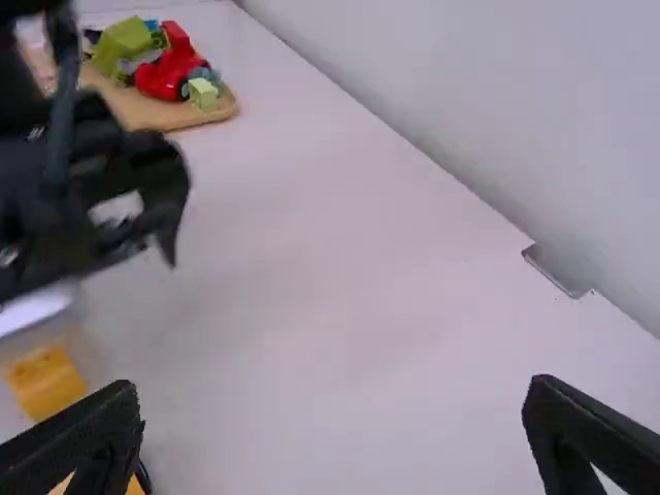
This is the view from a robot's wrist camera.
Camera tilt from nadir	43°
